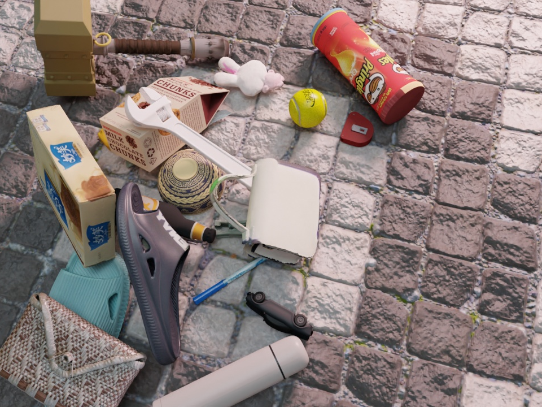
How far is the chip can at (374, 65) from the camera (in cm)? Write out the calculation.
Opposite edges: (318, 19), (410, 110)
Real size across the line of sight ≈ 22.7 cm
Apparent size = √((410 - 318)² + (110 - 19)²) = 129 px
Focal length ≈ 520 px
Distance = focal length · real size / apparent size = 520 · 22.7 / 129 = 91.5 cm
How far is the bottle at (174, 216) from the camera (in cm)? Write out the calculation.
Opposite edges: (141, 199), (213, 241)
Real size across the line of sight ≈ 13.4 cm
Apparent size = √((213 - 141)² + (241 - 199)²) = 83 px
Distance = focal length · real size / apparent size = 520 · 13.4 / 83 = 84.0 cm
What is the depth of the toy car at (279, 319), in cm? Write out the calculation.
Opposite edges: (245, 297), (311, 334)
Real size across the line of sight ≈ 11.3 cm
Apparent size = √((311 - 245)² + (334 - 297)²) = 76 px
Distance = focal length · real size / apparent size = 520 · 11.3 / 76 = 77.3 cm
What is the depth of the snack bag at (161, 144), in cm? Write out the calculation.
Opposite edges: (115, 154), (207, 82)
Real size across the line of sight ≈ 19.8 cm
Apparent size = √((207 - 115)² + (154 - 82)²) = 117 px
Distance = focal length · real size / apparent size = 520 · 19.8 / 117 = 88.0 cm
